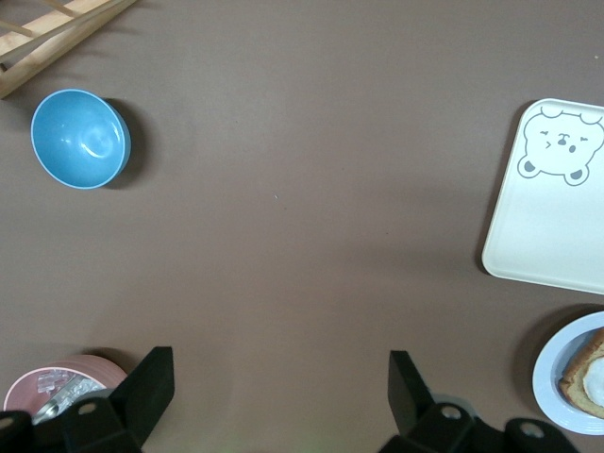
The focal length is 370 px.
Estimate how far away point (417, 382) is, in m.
0.122
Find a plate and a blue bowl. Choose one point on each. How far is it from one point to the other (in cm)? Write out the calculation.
Plate: pixel (545, 238), depth ≈ 55.3 cm
Blue bowl: pixel (80, 137), depth ≈ 54.0 cm
Gap in the image plane ≈ 71.8 cm
Depth gap = 55.3 − 54.0 = 1.3 cm
Total distance = √(gap in the image plane² + depth gap²) = √(71.8² + 1.3²) = 71.8 cm
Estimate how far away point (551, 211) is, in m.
0.544
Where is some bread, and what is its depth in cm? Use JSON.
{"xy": [571, 384], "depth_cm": 57.5}
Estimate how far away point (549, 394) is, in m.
0.586
